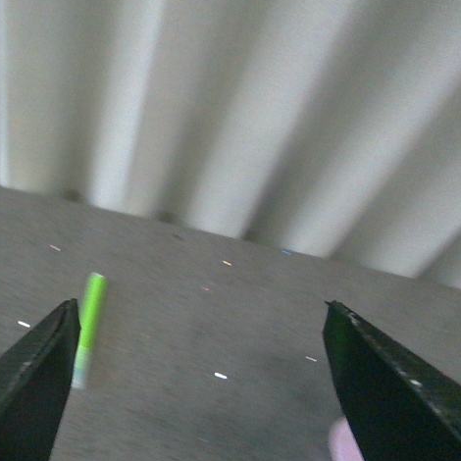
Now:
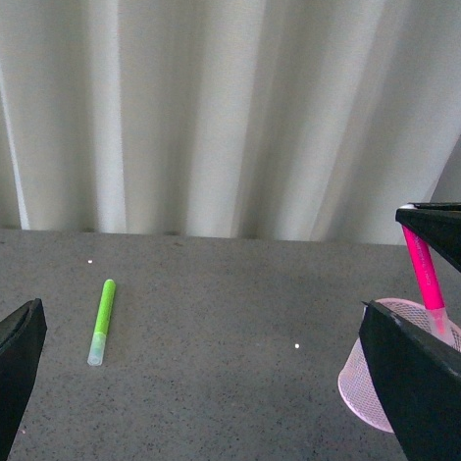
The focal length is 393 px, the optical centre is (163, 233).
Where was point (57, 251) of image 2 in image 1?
[37, 222]
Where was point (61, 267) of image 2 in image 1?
[40, 245]
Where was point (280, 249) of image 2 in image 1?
[284, 261]
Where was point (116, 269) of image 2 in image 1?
[105, 258]
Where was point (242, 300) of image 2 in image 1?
[243, 321]
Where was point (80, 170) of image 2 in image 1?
[80, 128]
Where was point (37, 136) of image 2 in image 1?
[35, 80]
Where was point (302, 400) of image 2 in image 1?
[299, 460]
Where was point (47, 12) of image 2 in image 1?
out of view
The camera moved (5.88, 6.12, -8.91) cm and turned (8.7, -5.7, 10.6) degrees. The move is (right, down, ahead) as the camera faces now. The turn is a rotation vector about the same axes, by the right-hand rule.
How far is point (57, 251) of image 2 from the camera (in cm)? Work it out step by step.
Same point in image 1: (37, 222)
Lens distortion: small
Without the rotation = (37, 222) rotated by (-8.7, 5.7, -10.6) degrees = (83, 301)
Parallax in y = 301 - 251 = 50 px
Pixels from centre = 301 - 233 = 68 px
Depth = (focal length * move down - pixels from centre * move ahead) / parallax = (393 * 6.12 - 68 * (-8.91)) / 50 = (2405.16 - (-605.88)) / 50 = 3011.04 / 50 = 60.2 cm
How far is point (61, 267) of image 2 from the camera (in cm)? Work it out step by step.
Same point in image 1: (40, 245)
Lens distortion: small
Without the rotation = (40, 245) rotated by (-8.7, 5.7, -10.6) degrees = (89, 323)
Parallax in y = 323 - 267 = 56 px
Pixels from centre = 323 - 233 = 90 px
Depth = (focal length * move down - pixels from centre * move ahead) / parallax = (393 * 6.12 - 90 * (-8.91)) / 56 = (2405.16 - (-801.9)) / 56 = 3207.06 / 56 = 57.3 cm
